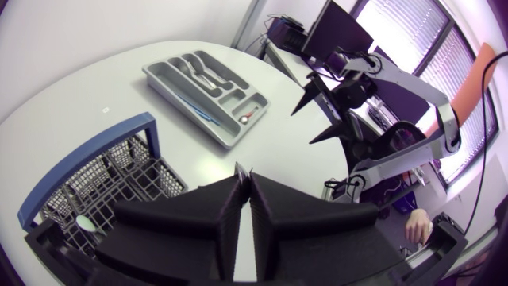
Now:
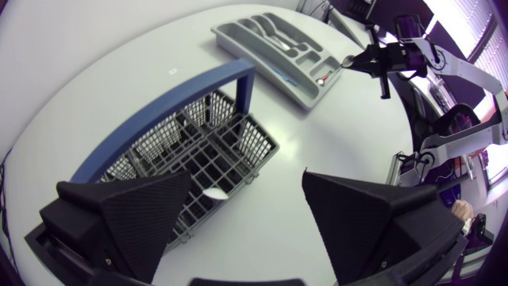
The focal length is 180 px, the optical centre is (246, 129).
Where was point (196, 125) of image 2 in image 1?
[117, 168]
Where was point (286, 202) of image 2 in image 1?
hidden
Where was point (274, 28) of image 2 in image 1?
[203, 67]
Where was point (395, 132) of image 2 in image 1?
[326, 159]
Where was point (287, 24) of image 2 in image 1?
[217, 62]
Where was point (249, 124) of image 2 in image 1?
[162, 167]
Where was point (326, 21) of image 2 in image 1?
[263, 55]
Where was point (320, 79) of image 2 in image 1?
[244, 117]
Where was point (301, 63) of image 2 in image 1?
[225, 101]
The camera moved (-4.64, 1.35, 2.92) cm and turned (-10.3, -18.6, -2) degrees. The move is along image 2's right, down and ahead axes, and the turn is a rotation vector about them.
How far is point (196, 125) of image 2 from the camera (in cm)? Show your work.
Match in image 1: (117, 168)
Lens distortion: too large to triangulate
Depth ≈ 22.3 cm
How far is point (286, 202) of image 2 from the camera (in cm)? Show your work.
Match in image 1: hidden, so can't triangulate
Depth ≈ 31.1 cm
